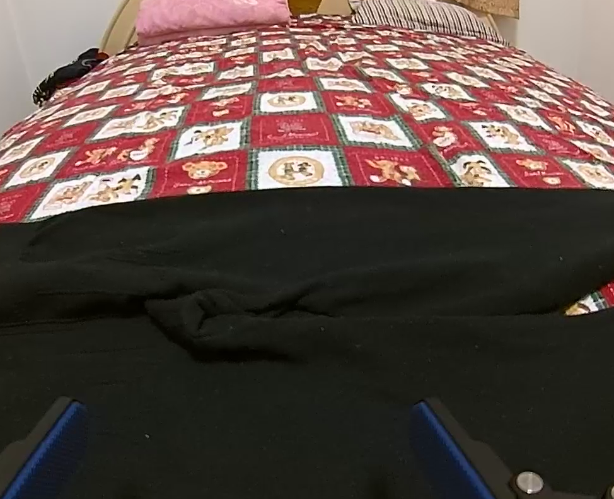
Which is at less depth: the point at column 253, row 295 or the point at column 217, row 393?
The point at column 217, row 393
At what distance from the camera does the point at column 553, row 226 appear?
28.8 centimetres
Depth to the point at column 227, row 244, please.
27.2 centimetres
